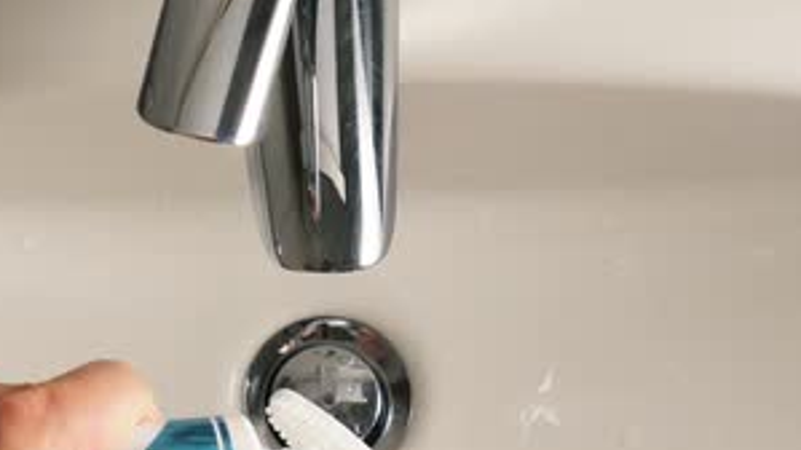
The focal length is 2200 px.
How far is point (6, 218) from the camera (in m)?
0.804
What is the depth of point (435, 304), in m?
0.800
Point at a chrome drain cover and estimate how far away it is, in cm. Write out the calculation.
Position in the image: (336, 379)
Edges: (258, 352), (408, 403)
Size in the image = sqrt((408 - 258)^2 + (403 - 352)^2) = 158 px
Real size: about 5.7 cm
Depth = focal length * real size / size in the image = 2200 * 5.7 / 158 = 79.4 cm
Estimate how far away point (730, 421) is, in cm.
76.3
